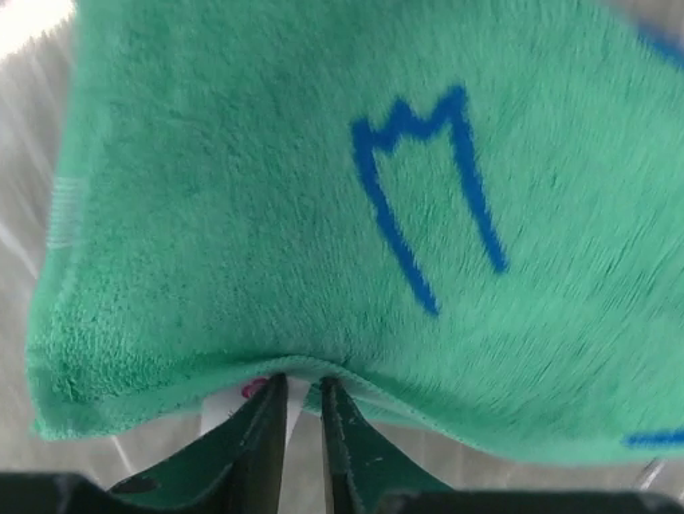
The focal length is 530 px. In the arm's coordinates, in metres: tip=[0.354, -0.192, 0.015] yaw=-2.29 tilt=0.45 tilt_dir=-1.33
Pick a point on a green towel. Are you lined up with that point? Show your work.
Green towel: pixel (468, 208)
Going straight down, the gripper lands at: (300, 384)
Gap right in the image ≈ 0.044 m
Gap up in the image ≈ 0.049 m
Image right, in the arm's axes = (cos(yaw), sin(yaw)) = (cos(-2.29), sin(-2.29)) = (-0.659, -0.752)
Image up, in the arm's axes = (-sin(yaw), cos(yaw)) = (0.752, -0.659)
Move = gap right × image right + gap up × image up = 0.044 × (-0.659, -0.752) + 0.049 × (0.752, -0.659) = (0.008, -0.065) m
Goal = tip + move = (0.354, -0.192) + (0.008, -0.065) = (0.362, -0.257) m
Length of the move = √(0.008² + (-0.065)²) = 0.065 m
Lined up (within 0.02 m)? 0.065 ≥ 0.02, so no
